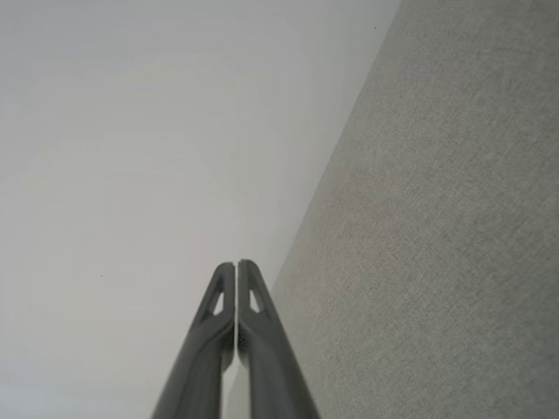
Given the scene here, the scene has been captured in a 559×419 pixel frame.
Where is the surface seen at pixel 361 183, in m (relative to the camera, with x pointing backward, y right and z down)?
(-0.312, 0.074, -0.023)

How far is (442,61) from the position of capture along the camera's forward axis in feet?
0.802

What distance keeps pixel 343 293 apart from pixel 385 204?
0.086 m

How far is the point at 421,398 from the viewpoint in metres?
0.198

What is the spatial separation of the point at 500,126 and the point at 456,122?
0.033 m

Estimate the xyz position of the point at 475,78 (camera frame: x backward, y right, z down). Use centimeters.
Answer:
(-21.0, 11.5, -7.8)

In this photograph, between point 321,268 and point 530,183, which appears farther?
point 321,268

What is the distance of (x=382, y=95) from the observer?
0.316 meters

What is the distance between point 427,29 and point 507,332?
22.7cm

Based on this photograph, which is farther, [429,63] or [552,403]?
[429,63]

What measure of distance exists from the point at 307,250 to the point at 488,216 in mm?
246

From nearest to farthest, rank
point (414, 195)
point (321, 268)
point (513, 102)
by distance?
point (513, 102) → point (414, 195) → point (321, 268)

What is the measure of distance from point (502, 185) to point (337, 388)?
0.197 meters

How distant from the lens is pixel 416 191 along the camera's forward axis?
0.238 m

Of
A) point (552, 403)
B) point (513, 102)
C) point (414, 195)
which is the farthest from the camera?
point (414, 195)

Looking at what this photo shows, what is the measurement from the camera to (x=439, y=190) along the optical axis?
0.218m

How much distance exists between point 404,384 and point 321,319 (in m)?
0.121

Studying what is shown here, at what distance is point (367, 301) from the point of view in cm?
26.1

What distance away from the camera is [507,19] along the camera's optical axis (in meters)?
0.197

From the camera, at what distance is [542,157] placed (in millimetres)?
162

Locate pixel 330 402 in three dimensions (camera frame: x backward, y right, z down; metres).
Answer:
(-0.279, 0.043, 0.163)

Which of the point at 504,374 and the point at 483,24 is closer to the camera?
the point at 504,374

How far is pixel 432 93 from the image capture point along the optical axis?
0.247 metres
